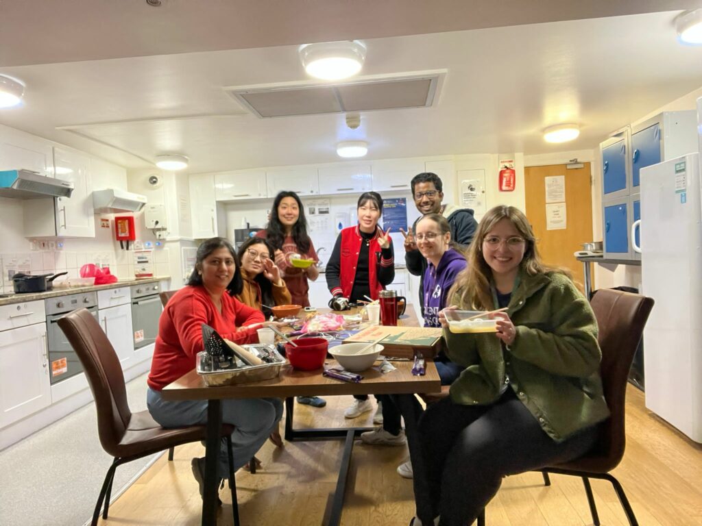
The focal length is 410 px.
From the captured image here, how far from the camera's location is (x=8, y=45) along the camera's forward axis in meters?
1.66

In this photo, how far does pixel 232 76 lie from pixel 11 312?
2070 mm

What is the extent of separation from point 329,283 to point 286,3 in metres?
1.62

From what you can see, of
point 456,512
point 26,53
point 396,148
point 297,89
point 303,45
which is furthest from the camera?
point 396,148

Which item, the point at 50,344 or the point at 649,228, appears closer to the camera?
the point at 649,228

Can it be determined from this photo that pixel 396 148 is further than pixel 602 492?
Yes

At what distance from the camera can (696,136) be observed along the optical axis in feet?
8.61

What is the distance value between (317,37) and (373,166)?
3.35 meters

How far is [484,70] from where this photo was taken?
102 inches

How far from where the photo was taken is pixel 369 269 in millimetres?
2629

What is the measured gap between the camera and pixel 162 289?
4777 mm

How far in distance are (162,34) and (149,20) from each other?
10cm

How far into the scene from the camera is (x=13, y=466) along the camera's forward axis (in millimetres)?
2287

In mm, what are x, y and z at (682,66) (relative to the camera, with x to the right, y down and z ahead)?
(2159, -1284, 2682)

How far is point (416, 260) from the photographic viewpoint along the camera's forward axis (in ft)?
7.86

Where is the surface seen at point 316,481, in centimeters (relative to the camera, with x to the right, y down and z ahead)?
(-16, 103, 194)

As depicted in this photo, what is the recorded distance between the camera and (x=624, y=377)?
1202 millimetres

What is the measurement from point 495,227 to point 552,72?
190 cm

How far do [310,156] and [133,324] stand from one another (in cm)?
257

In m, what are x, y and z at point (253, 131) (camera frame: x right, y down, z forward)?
(-0.86, -1.17, 3.66)

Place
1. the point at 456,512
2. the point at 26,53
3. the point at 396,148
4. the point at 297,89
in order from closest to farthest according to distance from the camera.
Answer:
the point at 456,512
the point at 26,53
the point at 297,89
the point at 396,148

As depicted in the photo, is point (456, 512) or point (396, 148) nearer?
point (456, 512)

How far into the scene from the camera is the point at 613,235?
10.8 ft
